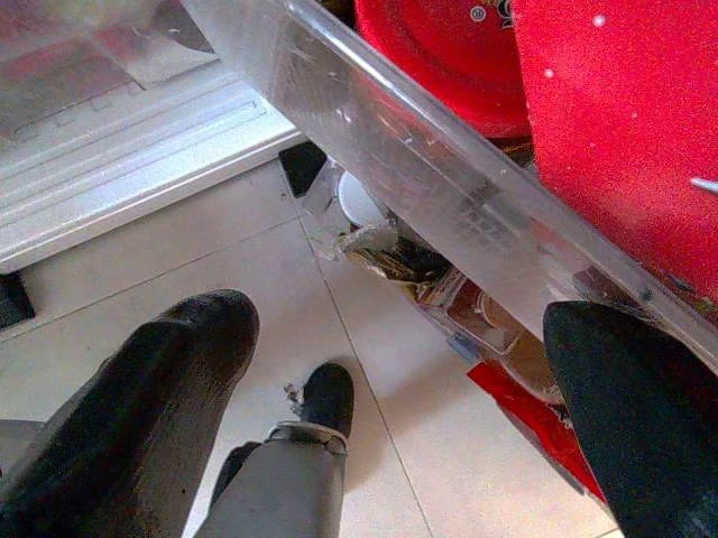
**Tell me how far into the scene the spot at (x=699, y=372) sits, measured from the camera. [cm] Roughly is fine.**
7 cm

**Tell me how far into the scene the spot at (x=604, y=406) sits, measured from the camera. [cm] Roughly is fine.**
8 cm

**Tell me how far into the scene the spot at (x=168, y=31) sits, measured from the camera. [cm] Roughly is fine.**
49 cm

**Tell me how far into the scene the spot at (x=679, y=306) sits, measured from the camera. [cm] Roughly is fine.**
8 cm

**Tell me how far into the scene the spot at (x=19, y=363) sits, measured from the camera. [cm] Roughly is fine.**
64 cm

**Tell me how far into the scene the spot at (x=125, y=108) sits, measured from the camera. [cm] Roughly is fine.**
55 cm

